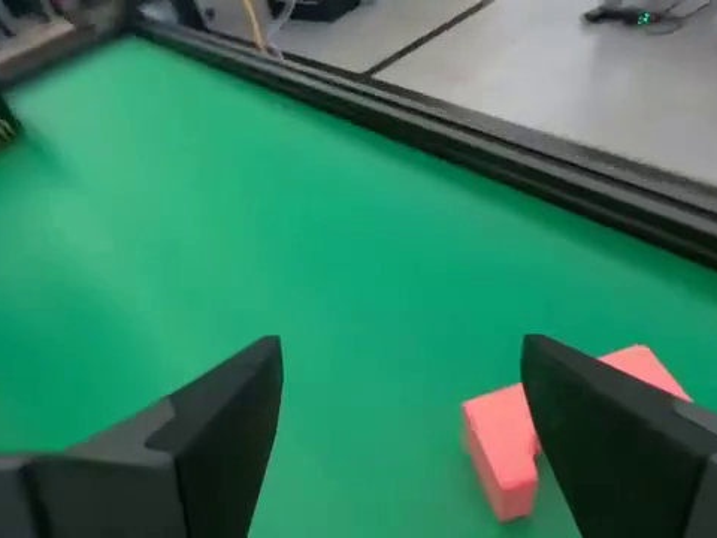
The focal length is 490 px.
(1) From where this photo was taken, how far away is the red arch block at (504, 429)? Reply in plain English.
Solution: It's about 14.5 centimeters away.
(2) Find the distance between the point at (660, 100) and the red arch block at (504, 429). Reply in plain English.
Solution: roughly 193.9 centimeters
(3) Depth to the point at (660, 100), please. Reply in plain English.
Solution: About 168.0 centimeters from the camera.
